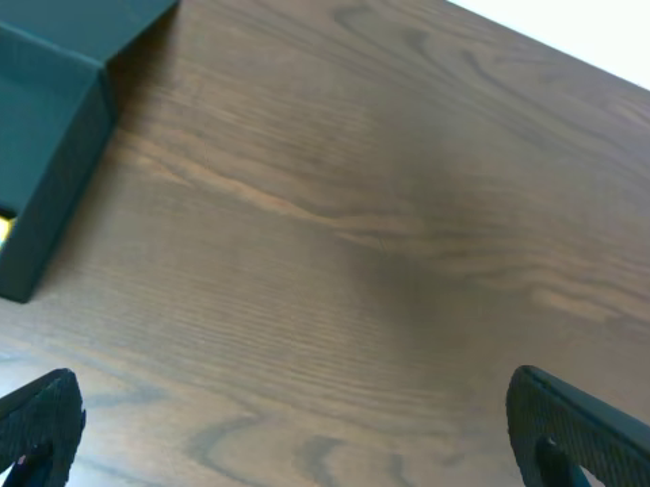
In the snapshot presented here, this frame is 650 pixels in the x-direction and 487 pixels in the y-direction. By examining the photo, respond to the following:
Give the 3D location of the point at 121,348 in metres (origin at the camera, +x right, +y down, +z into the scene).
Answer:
(-0.166, 0.086, 0.345)

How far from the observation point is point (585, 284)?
0.51m

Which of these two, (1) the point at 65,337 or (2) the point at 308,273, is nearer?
(1) the point at 65,337

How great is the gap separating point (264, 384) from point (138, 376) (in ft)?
0.34

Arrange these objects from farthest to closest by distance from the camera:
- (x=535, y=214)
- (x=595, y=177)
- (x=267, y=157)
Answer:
1. (x=595, y=177)
2. (x=535, y=214)
3. (x=267, y=157)

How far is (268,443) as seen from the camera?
0.36m

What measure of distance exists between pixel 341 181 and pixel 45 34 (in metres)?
0.28

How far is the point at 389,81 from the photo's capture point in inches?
19.71

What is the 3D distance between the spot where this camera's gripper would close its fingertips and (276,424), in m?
0.30

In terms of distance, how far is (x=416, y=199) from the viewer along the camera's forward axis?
47.2 cm

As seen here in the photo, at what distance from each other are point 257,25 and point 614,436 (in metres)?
0.49

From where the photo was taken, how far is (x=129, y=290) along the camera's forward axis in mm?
358

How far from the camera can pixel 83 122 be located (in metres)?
0.32

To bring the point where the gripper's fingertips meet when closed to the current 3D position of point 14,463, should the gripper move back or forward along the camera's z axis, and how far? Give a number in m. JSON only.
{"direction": "back", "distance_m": 0.020}

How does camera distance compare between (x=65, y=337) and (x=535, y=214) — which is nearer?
(x=65, y=337)

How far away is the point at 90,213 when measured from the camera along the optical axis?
14.27 inches

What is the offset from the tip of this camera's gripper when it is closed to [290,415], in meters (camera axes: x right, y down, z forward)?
(-0.022, 0.113, 0.280)

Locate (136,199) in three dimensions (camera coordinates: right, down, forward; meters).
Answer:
(-0.168, -0.039, 0.378)

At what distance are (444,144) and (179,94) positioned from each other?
0.29m

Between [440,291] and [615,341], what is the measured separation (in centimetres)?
21.7

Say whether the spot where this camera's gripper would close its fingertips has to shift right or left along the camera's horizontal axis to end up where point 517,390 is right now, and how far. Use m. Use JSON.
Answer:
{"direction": "right", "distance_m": 0.047}

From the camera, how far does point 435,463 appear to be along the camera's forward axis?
0.41 metres

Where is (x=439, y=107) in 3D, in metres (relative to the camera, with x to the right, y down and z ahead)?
(0.130, -0.156, 0.514)

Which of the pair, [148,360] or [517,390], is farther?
[148,360]

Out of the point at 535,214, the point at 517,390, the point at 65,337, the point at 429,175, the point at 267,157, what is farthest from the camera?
the point at 535,214

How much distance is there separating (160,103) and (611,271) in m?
0.53

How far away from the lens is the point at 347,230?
0.44 metres
